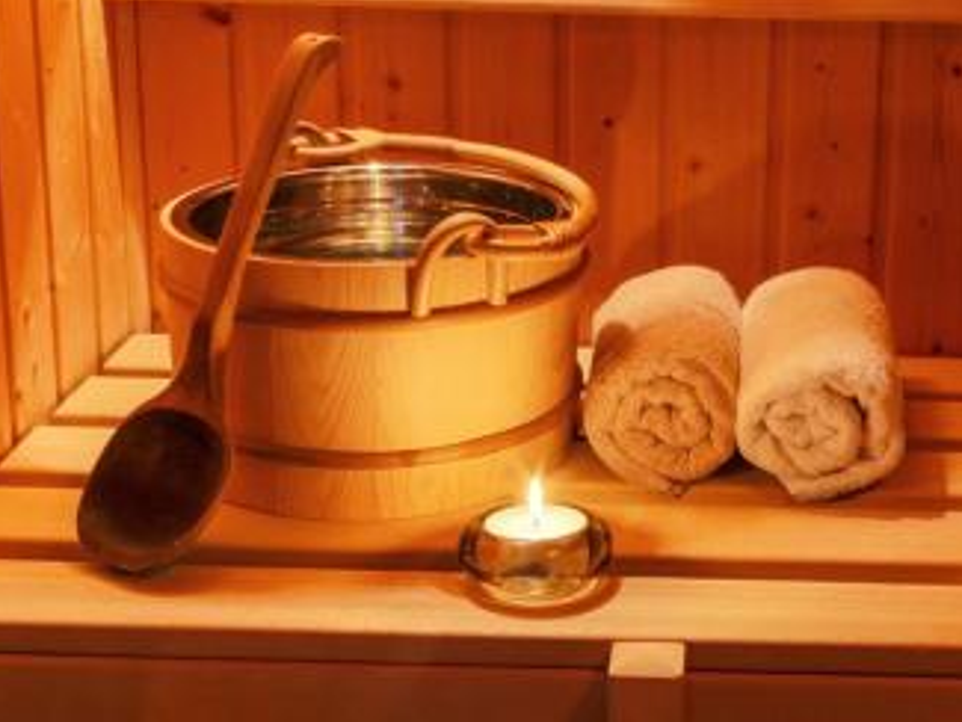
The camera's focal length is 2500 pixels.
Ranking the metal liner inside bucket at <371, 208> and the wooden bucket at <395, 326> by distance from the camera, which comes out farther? the metal liner inside bucket
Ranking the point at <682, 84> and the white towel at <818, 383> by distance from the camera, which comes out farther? the point at <682, 84>
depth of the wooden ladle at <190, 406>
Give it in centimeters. 150 cm
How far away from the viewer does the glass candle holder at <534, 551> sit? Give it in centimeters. 146 cm
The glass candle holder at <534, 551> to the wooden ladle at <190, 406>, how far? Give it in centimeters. 23 cm
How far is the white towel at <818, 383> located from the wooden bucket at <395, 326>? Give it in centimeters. 26 cm
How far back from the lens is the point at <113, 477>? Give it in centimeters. 151 cm
